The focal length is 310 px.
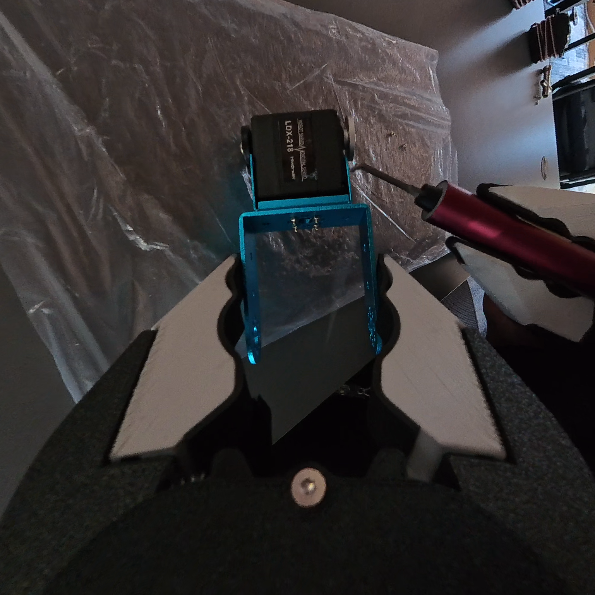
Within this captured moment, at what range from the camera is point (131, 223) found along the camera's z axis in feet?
0.419

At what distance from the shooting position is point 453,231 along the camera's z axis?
140 mm

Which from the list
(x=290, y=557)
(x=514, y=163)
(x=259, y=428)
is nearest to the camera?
(x=290, y=557)

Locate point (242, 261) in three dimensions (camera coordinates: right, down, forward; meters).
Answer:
(-0.022, -0.015, 0.128)

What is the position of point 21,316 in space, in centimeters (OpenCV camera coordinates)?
(-9.2, 0.6, 11.1)

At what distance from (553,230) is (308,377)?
14.9 centimetres

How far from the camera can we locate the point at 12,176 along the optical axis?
107mm

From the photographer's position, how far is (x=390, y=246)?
0.227m

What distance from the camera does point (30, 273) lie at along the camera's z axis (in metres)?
0.111

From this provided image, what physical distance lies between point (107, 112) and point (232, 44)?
0.238 feet

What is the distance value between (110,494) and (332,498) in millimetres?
38

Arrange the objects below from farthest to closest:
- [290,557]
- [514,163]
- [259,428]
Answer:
[514,163], [259,428], [290,557]

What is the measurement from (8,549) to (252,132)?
0.476ft

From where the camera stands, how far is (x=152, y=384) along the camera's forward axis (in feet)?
0.250

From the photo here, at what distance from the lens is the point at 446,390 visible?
72 millimetres

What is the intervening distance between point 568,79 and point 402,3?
2.187m

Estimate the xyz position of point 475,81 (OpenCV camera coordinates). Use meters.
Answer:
(0.185, -0.224, 0.304)

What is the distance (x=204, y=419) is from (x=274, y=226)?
9.3 cm

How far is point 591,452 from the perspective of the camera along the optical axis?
0.547 feet

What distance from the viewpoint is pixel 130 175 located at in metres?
0.127

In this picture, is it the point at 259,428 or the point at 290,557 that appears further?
the point at 259,428
